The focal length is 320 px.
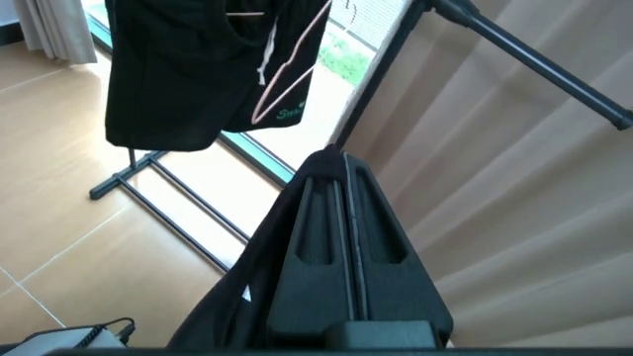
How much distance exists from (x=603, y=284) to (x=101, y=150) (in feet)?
6.07

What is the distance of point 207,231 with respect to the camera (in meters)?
1.38

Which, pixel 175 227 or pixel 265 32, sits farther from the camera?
pixel 175 227

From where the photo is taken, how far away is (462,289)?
40.63 inches

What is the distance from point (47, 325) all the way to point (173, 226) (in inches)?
19.73

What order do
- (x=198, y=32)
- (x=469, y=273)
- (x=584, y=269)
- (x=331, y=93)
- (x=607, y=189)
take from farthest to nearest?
(x=331, y=93) > (x=469, y=273) > (x=584, y=269) > (x=607, y=189) > (x=198, y=32)

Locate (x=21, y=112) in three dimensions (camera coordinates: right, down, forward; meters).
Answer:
(-1.324, -0.300, 1.415)

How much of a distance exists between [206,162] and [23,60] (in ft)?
3.43

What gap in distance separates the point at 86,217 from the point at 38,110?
2.031 ft

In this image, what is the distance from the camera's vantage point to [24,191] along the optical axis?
1.24 metres

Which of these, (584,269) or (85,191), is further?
(85,191)

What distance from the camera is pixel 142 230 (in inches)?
51.25

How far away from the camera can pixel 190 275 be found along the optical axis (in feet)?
4.15

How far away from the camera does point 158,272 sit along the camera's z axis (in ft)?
4.05

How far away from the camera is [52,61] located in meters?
1.62

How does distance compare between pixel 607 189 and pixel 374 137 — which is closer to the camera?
pixel 607 189

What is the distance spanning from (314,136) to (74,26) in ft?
4.16

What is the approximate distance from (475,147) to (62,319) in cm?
138.5

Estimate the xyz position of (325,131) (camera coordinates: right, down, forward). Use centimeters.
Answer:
(4.4, -20.8, 139.2)

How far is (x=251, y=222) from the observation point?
1463mm

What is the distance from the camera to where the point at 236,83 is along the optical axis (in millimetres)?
735

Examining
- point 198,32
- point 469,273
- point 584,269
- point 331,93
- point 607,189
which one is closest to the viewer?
point 198,32

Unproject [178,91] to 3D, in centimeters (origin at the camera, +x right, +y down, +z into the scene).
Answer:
(-28.5, -18.2, 66.1)
